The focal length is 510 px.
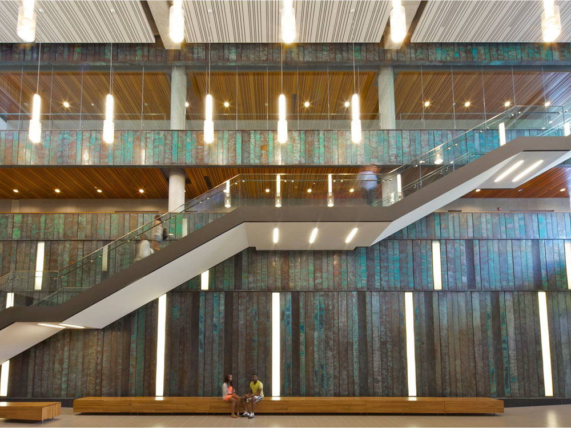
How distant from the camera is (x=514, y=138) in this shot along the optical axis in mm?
12906

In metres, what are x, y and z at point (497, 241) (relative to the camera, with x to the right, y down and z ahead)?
(6.32, 0.81, 15.37)

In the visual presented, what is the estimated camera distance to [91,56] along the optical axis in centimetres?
1611

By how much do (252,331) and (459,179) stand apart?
23.2ft

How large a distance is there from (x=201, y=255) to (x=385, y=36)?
8958 millimetres

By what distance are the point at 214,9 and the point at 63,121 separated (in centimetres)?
597

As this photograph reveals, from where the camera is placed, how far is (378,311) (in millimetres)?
14924

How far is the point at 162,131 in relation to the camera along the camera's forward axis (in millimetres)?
15805

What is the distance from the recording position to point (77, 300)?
1189cm

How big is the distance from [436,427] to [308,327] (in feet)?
16.0

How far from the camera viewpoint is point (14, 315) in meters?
11.8

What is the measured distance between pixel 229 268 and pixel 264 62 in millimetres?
6627

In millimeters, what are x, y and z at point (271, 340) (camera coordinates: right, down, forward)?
(-403, 3649, 14675)

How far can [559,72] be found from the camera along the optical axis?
54.9 feet

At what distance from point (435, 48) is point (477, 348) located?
9.31m

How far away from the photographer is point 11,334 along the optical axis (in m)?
12.7

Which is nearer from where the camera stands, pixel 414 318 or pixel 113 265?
pixel 113 265

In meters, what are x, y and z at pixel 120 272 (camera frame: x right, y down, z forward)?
(-3.95, 1.40, 12.15)

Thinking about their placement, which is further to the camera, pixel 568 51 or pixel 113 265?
pixel 568 51

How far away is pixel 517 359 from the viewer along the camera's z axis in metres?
14.6

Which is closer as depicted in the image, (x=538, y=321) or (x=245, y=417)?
(x=245, y=417)
